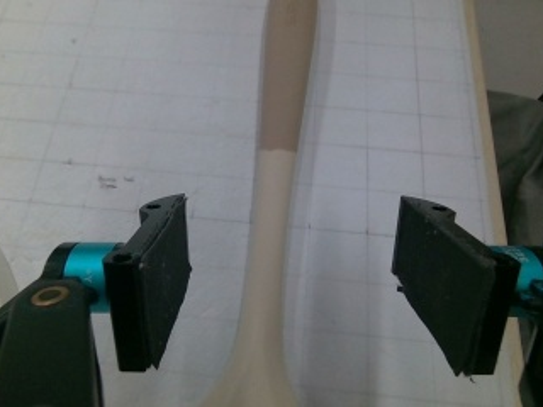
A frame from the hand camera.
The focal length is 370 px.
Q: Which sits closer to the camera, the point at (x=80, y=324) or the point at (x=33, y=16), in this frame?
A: point at (x=80, y=324)
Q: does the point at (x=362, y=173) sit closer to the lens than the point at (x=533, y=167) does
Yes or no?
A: yes
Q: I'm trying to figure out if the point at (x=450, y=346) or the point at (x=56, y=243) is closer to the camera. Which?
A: point at (x=450, y=346)
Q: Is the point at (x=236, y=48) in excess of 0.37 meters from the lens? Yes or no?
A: no
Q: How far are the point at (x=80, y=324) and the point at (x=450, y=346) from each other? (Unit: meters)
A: 0.073
